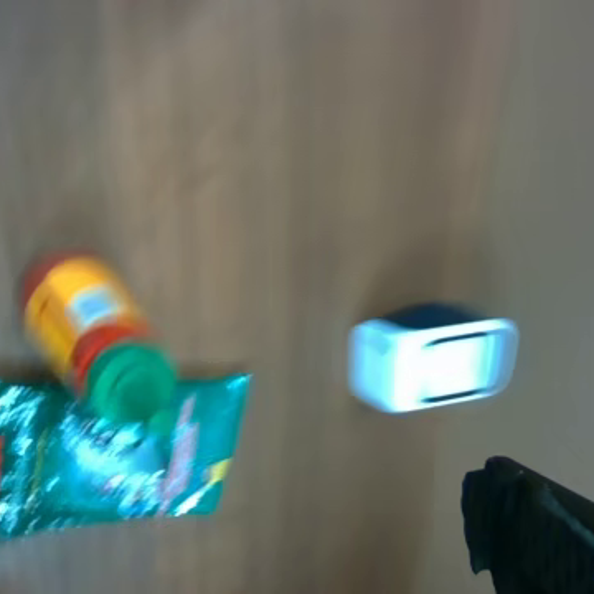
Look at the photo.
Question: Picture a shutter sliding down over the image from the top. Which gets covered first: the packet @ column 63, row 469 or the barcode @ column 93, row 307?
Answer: the barcode

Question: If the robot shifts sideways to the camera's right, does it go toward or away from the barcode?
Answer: away from

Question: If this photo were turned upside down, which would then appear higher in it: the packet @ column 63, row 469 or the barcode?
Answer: the packet

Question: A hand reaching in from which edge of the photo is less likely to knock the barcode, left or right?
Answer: right

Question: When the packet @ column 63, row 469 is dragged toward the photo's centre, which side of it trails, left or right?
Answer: left

